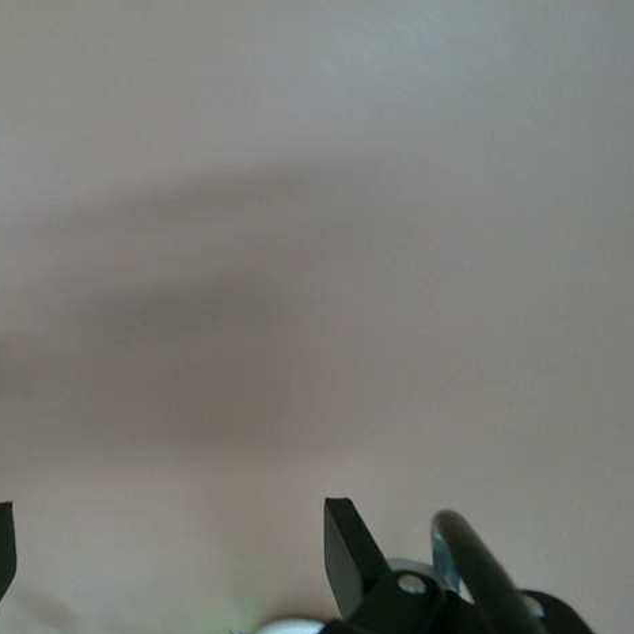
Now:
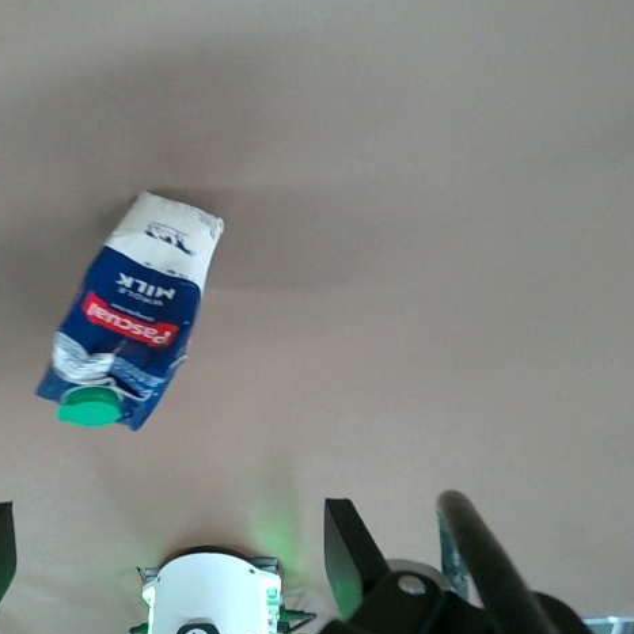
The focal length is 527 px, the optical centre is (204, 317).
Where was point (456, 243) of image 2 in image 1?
[589, 311]
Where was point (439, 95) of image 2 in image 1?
[573, 174]
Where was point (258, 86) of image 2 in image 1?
[405, 162]
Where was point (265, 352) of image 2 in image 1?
[389, 408]
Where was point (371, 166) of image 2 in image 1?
[505, 235]
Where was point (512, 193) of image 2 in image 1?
out of view
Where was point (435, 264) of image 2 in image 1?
[565, 330]
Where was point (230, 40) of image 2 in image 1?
[383, 123]
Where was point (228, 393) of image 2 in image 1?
[348, 447]
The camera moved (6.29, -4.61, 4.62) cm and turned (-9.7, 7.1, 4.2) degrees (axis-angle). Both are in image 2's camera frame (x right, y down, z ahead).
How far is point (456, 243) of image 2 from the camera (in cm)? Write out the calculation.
Same point in image 1: (589, 311)
Lens distortion: small
Without the rotation = (589, 311) rotated by (9.7, -7.1, -4.2) degrees = (499, 200)
Shift in x = 499 - 456 = 43 px
Pixels from centre = 499 - 204 = 295 px
Depth = (focal length * move right - pixels from centre * move ahead) / shift = (527 * 6.29 - 295 * 4.62) / 43 = (3314.83 - 1362.9) / 43 = 1951.93 / 43 = 45.4 cm
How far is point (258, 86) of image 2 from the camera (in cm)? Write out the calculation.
Same point in image 1: (405, 162)
Lens distortion: small
Without the rotation = (405, 162) rotated by (9.7, -7.1, -4.2) degrees = (329, 54)
Shift in x = 329 - 258 = 71 px
Pixels from centre = 329 - 204 = 125 px
Depth = (focal length * move right - pixels from centre * move ahead) / shift = (527 * 6.29 - 125 * 4.62) / 71 = (3314.83 - 577.5) / 71 = 2737.33 / 71 = 38.6 cm
